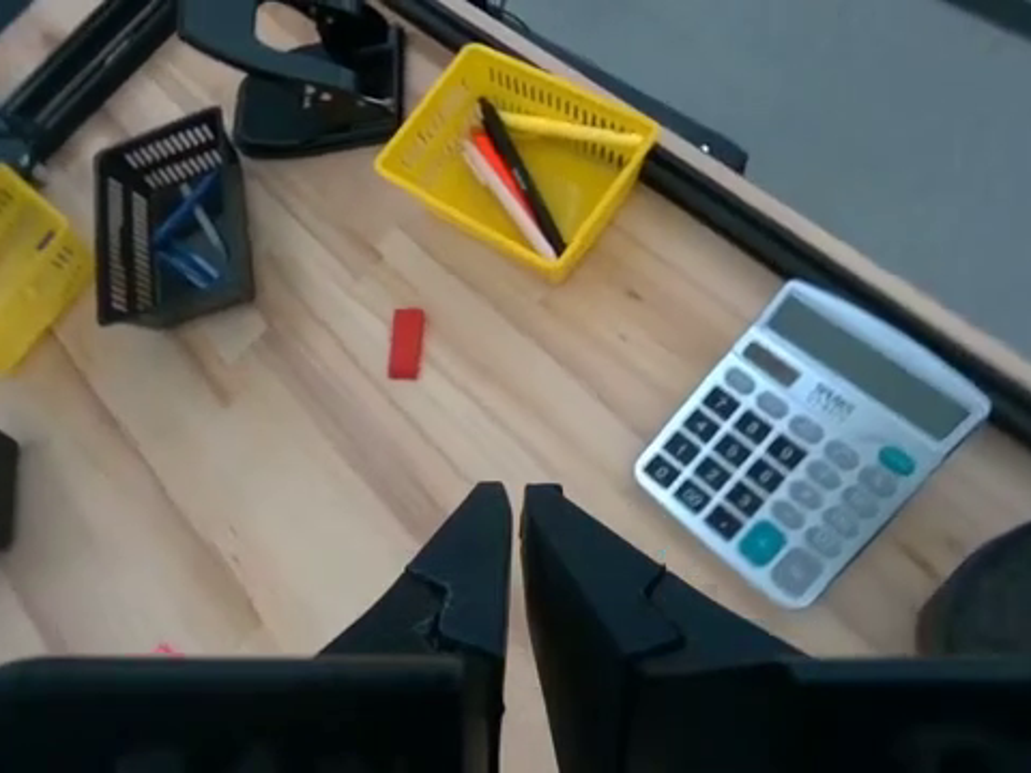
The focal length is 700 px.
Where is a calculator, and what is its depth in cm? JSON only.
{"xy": [830, 411], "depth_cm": 37.4}
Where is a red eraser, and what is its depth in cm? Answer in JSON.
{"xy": [409, 318], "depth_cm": 48.6}
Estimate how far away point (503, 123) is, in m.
0.494
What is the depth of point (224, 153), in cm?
52.1
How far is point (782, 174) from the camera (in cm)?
128.5
